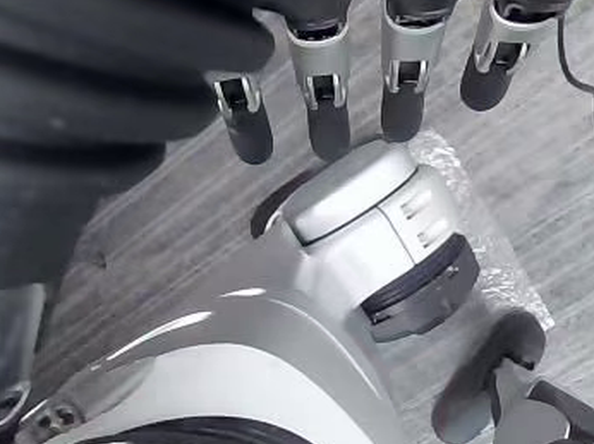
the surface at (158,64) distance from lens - 5.3 cm.
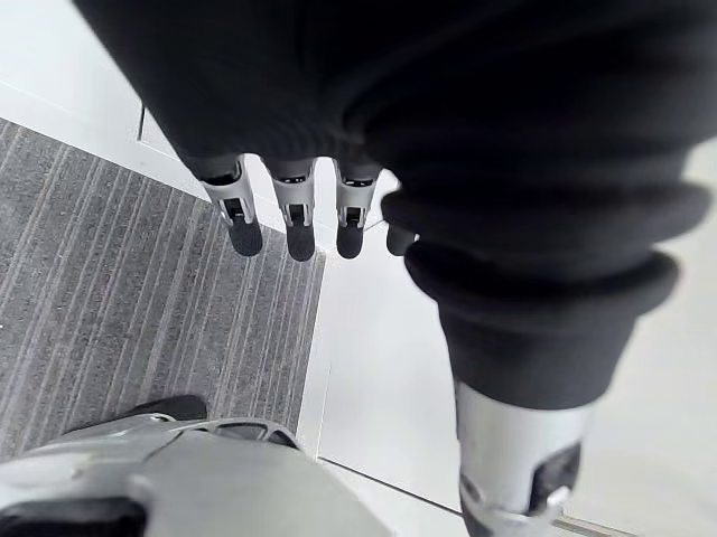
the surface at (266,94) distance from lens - 6.3 cm.
